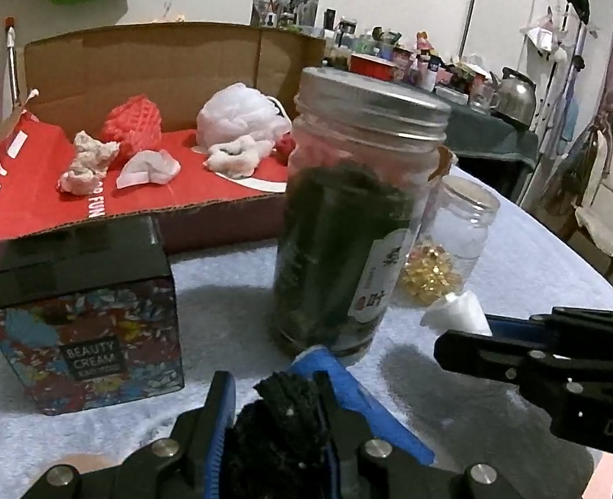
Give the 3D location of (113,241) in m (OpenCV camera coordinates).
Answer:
(-0.068, -0.004, 0.113)

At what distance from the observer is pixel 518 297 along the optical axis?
252 mm

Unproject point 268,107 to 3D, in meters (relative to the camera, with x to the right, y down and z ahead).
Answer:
(-0.036, -0.149, 0.349)

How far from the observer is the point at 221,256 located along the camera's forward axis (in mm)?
215

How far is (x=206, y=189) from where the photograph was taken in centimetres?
27.6

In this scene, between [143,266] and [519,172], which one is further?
[519,172]

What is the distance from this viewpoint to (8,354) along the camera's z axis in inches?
3.37

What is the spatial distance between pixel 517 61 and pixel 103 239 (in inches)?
82.54

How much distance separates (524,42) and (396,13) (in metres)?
0.710

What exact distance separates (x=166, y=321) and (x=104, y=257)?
3.1 cm

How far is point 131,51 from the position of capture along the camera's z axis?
1.042 feet

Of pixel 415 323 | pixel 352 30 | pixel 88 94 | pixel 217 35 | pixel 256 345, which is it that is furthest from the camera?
pixel 352 30

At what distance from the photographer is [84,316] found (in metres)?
0.095

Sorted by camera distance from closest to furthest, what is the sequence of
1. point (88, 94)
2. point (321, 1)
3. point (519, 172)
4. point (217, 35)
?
1. point (88, 94)
2. point (217, 35)
3. point (321, 1)
4. point (519, 172)

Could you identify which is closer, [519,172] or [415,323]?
[415,323]

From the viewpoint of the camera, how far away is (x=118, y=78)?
327 mm

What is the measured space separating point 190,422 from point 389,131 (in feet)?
0.336

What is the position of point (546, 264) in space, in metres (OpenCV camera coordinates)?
(0.260, 0.008, 0.319)

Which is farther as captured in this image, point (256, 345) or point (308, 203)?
point (256, 345)

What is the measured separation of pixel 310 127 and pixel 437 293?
0.146 meters

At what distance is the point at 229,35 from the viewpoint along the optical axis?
0.363m

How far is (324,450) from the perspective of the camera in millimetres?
81
